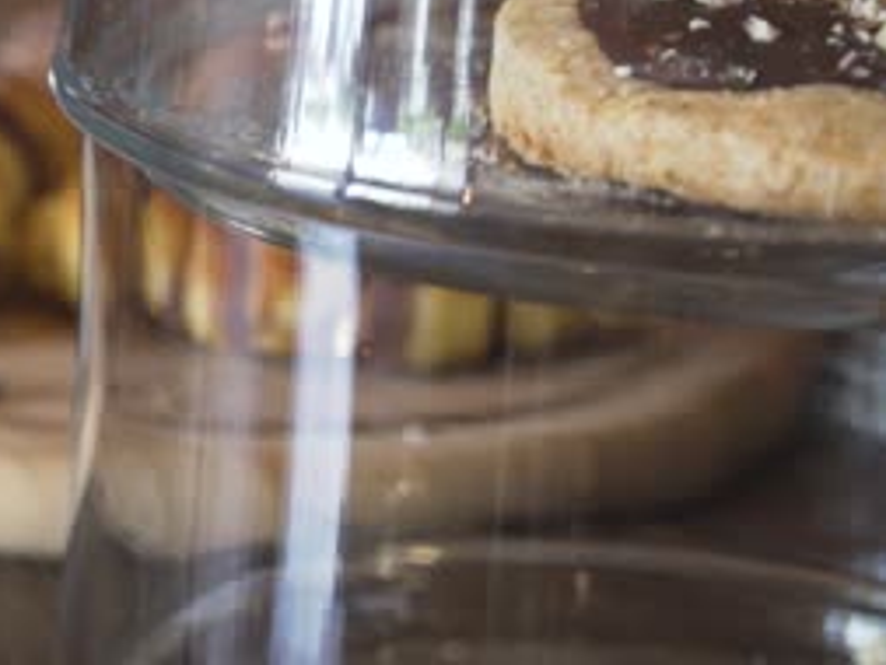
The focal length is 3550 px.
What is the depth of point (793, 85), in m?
0.643
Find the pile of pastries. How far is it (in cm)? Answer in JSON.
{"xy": [15, 232], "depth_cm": 101.1}
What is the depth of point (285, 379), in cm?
75.7
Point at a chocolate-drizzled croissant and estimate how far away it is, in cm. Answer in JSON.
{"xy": [386, 309], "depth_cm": 82.9}
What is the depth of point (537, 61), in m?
0.657
